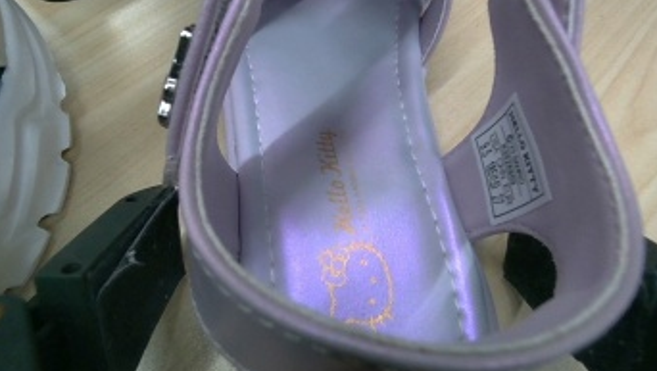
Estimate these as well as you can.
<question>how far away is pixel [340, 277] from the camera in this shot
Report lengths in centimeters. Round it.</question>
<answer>9 centimeters</answer>
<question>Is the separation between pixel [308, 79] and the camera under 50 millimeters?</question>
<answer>no</answer>
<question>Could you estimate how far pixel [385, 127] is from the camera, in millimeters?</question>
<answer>104 millimeters</answer>
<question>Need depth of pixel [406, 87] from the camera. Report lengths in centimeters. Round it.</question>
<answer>11 centimeters</answer>
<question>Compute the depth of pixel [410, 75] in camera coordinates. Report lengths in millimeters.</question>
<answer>110 millimeters</answer>
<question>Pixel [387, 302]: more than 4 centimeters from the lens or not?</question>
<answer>yes</answer>
